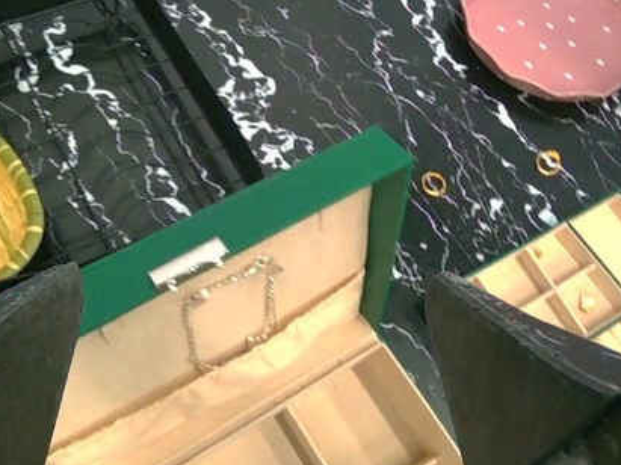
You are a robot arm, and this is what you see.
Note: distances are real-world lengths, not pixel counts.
From point <295, 76>, how far is point <100, 388>? Answer in a sentence.
=> Taking depth into account, point <295, 76> and point <100, 388> are 37.2 cm apart.
ok so point <55, 11> and point <100, 388>, which one is further away from the camera in this shot
Answer in a sentence.
=> Looking at point <55, 11> and point <100, 388>, the one further back is point <55, 11>.
Is point <455, 364> farther from the camera than point <295, 76>, or is it the other way around? Answer in a sentence.
=> Given point <455, 364> and point <295, 76>, the farther one from the lens is point <295, 76>.
Point <92, 287> — depth? Answer in a sentence.
=> Point <92, 287> is at a depth of 23.3 cm.
Checking: how far is point <525, 200> from my camera right now? Answer in a sentence.
=> The range from the camera to point <525, 200> is 54.5 cm.
